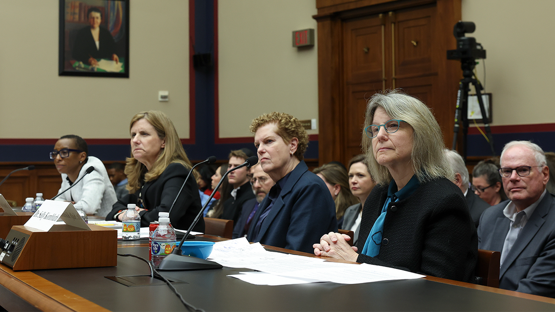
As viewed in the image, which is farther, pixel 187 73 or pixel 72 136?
pixel 187 73

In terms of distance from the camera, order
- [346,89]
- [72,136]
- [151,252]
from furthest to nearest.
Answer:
[346,89], [72,136], [151,252]

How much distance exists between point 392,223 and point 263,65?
537 centimetres

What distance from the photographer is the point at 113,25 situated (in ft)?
23.4

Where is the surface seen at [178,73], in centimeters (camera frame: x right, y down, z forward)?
(-129, -108, 748)

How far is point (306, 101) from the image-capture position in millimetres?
6617

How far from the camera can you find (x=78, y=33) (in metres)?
6.99

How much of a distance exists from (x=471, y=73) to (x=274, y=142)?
2.80m

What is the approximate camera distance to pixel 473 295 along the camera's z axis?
121 cm

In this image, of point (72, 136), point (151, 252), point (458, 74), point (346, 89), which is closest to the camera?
point (151, 252)

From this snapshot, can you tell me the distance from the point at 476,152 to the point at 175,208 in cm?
332

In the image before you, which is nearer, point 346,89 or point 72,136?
point 72,136

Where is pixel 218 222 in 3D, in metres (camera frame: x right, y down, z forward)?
(-0.30, 0.33, 2.87)

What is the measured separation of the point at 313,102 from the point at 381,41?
41.0 inches

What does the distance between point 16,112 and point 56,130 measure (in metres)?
0.49

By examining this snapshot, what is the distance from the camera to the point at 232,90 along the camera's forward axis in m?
7.31

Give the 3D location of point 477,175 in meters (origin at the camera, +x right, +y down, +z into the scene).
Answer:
(1.35, 0.13, 3.86)

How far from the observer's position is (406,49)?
5891 millimetres

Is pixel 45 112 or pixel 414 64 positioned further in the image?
pixel 45 112

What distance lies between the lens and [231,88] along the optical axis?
7.32 meters

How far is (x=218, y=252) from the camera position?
6.18ft

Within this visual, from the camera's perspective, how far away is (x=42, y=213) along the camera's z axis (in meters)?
1.72

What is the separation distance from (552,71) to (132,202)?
3.66 metres
